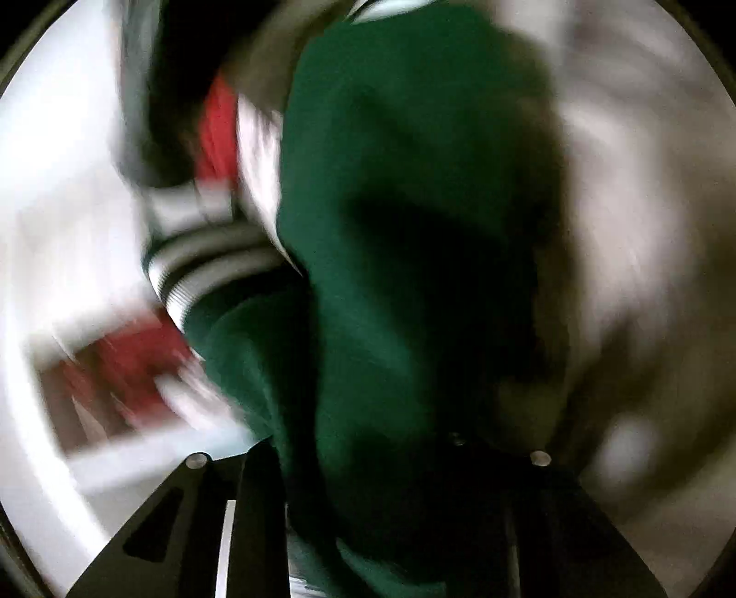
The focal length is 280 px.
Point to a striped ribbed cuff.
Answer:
(207,267)

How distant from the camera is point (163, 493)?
0.048 m

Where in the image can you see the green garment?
[414,183]

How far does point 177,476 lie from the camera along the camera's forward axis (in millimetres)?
55

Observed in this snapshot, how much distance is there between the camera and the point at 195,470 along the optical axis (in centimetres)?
5.9

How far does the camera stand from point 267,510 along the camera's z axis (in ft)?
0.172

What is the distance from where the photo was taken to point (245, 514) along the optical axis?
0.162 ft

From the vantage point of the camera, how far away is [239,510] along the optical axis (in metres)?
0.050

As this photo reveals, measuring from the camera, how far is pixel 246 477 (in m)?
0.061
